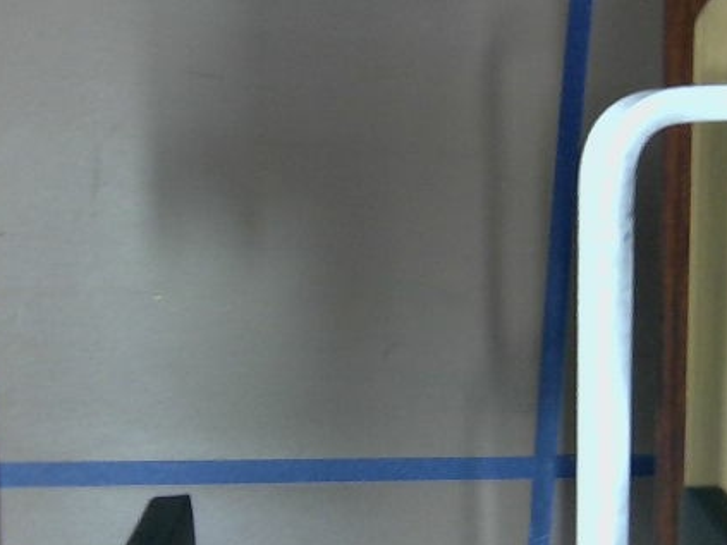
My fingers vs the white metal handle: how far apart, left to right?
A. 4.6 centimeters left
B. 4.6 centimeters right
=> B. 4.6 centimeters right
Teleop check: in the wrist view, should I jog up or down to line up with the white metal handle, and how far?
A. 7.9 centimeters down
B. 7.9 centimeters up
=> B. 7.9 centimeters up
Distance from the jaw tips to the white metal handle along the approach axis (cm)?
=> 2.1 centimeters
